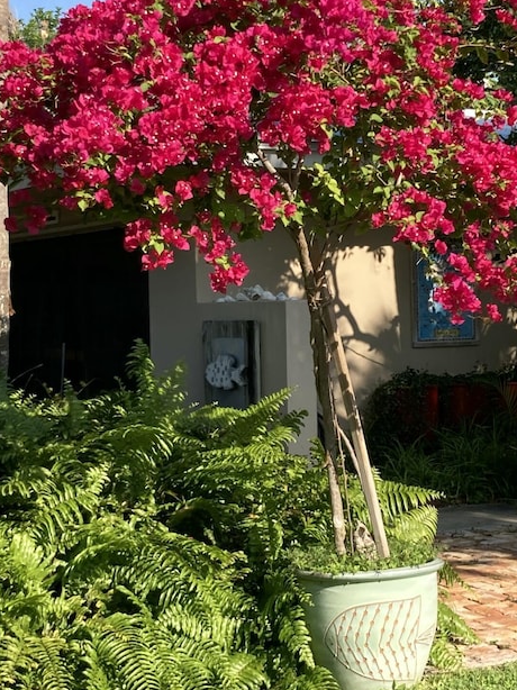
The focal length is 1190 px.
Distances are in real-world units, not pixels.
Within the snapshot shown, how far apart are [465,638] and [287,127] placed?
270 centimetres

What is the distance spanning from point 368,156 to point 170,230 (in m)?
1.04

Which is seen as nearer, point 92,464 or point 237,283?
point 237,283

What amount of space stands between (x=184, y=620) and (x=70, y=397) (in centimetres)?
181

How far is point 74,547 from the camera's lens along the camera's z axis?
5.48 m

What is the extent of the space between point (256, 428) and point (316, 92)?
7.26ft

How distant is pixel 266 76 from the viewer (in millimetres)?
4938

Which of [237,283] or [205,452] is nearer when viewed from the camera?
[237,283]

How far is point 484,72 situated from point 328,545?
6446 mm

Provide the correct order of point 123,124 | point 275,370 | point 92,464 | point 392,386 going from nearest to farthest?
1. point 123,124
2. point 92,464
3. point 275,370
4. point 392,386

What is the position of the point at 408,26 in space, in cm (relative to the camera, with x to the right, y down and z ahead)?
(66, -139, 516)

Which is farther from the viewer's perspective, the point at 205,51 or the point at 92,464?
the point at 92,464

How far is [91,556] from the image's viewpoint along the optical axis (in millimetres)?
5356

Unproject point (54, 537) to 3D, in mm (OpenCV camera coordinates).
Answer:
(-906, 856, 5351)

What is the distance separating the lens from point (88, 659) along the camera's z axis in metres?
5.00

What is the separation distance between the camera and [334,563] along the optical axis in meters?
5.33

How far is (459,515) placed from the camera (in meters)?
9.87

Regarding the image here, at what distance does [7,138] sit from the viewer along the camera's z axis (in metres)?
5.25

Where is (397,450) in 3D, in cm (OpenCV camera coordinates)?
(130, 98, 1116)

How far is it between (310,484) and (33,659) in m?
1.76

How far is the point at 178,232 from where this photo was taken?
4795 mm

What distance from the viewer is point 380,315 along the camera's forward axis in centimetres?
1188

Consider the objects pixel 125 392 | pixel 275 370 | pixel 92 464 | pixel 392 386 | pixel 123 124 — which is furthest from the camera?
pixel 392 386
